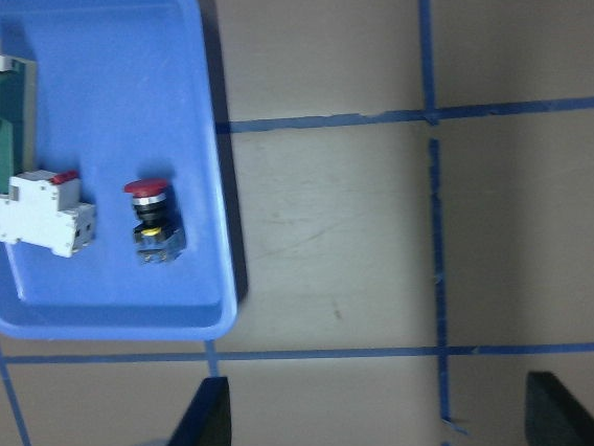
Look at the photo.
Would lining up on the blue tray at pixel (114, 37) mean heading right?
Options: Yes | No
No
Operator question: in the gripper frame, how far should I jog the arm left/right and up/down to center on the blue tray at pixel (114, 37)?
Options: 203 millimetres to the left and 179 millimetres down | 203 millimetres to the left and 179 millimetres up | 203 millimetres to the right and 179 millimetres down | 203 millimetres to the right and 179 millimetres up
203 millimetres to the left and 179 millimetres up
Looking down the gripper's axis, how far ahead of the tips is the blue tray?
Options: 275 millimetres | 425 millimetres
275 millimetres
